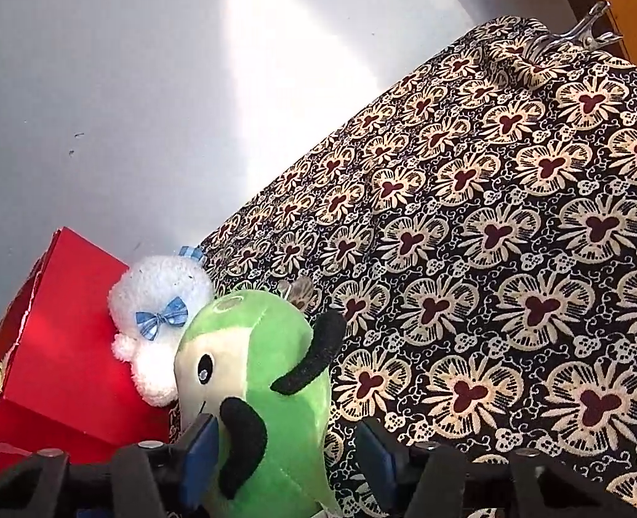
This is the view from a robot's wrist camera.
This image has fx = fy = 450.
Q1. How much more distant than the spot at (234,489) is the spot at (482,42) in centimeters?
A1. approx. 20.1cm

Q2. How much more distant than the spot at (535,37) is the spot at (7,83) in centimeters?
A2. approx. 6.6cm

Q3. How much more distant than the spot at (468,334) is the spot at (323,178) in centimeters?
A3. approx. 17.8cm

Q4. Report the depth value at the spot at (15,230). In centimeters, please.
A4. approx. 44.8cm

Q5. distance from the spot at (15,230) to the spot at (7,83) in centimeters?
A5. approx. 18.2cm

